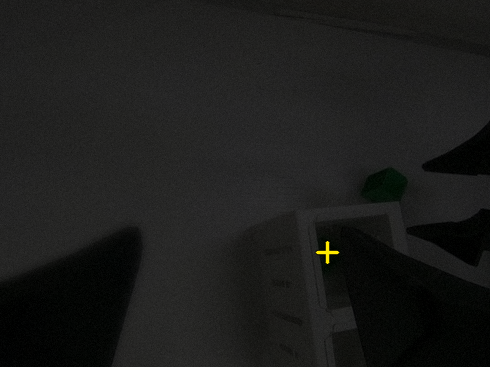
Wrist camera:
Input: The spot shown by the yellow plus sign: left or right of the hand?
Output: Right
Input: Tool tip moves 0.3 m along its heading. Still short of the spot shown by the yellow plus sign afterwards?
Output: No
